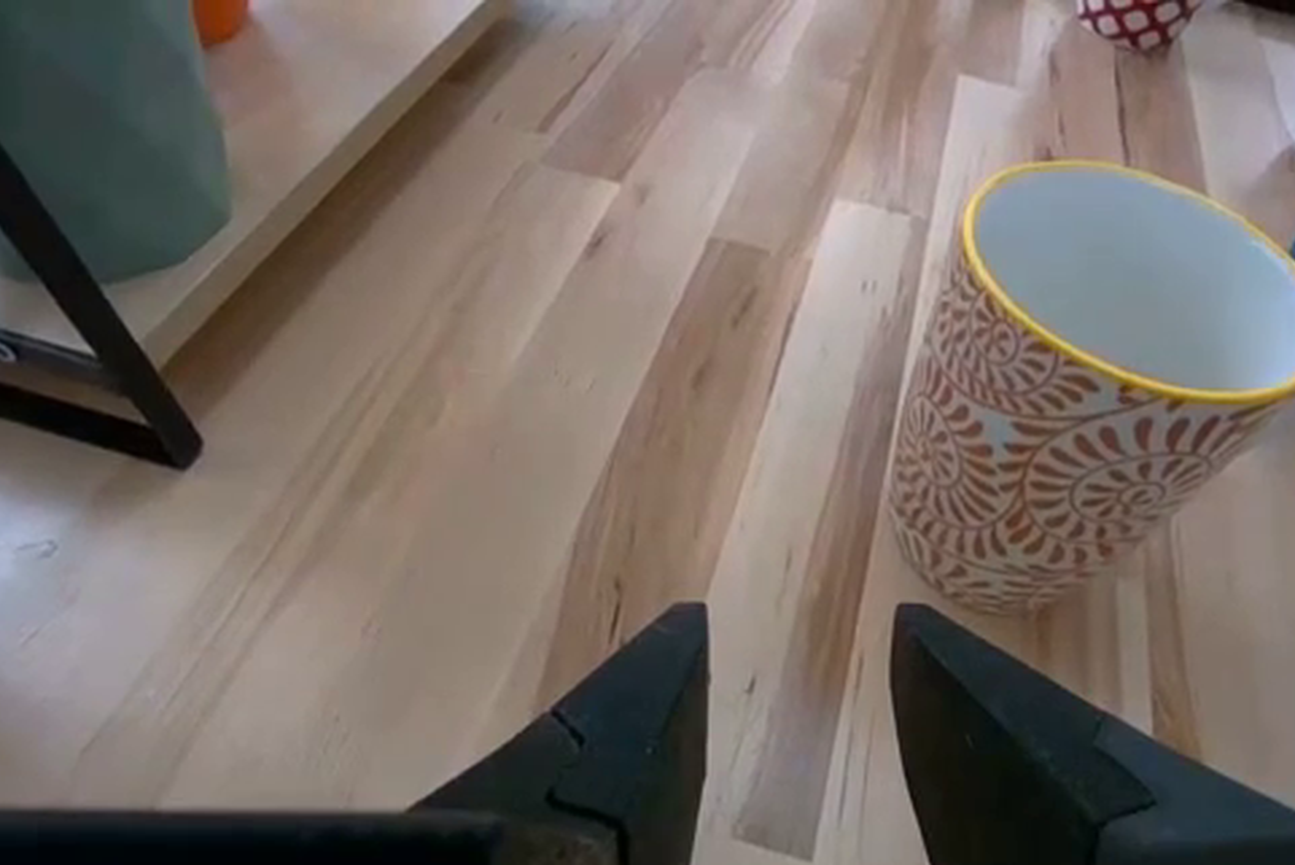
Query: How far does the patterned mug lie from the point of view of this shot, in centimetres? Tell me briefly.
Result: Its depth is about 17.9 cm.
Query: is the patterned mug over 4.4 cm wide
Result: yes
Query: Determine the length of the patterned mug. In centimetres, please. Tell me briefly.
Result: 11.9 cm.
